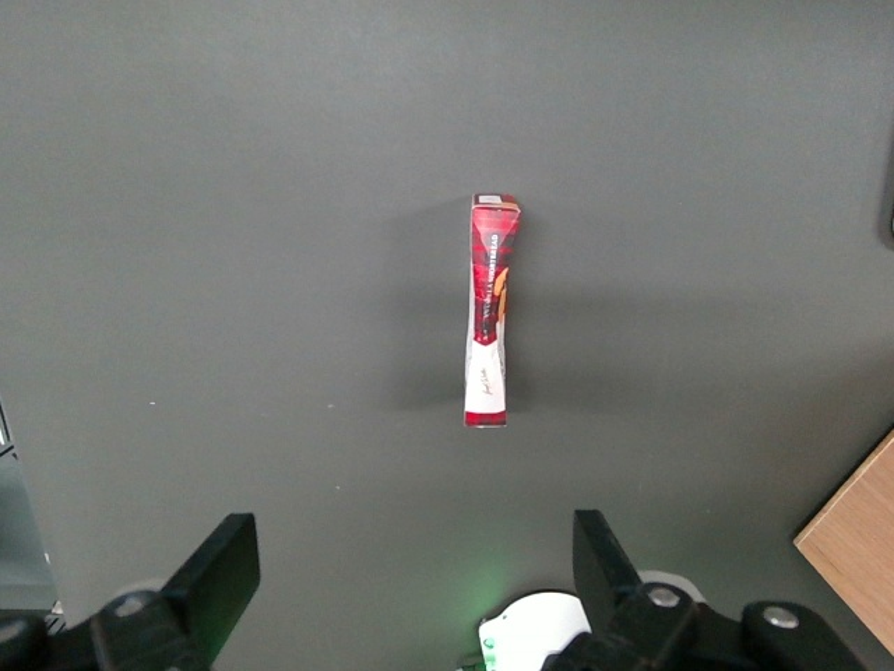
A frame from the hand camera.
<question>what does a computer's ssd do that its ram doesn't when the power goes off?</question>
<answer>keeps its stored data</answer>
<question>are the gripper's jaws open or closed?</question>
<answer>open</answer>
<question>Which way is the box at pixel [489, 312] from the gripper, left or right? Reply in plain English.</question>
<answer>The answer is right.</answer>
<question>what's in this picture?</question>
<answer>a slim red and white package on a plain grey surface, with black gripper jaws at the bottom and a piece of light brown wood at the right edge.</answer>
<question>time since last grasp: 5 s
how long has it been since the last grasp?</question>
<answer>it's been 5 seconds since the last grasp.</answer>
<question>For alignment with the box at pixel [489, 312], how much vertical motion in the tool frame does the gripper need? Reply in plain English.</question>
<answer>Estimate: 26 millimetres up.</answer>
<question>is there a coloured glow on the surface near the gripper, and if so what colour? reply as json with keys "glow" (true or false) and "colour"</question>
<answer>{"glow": true, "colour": "green"}</answer>
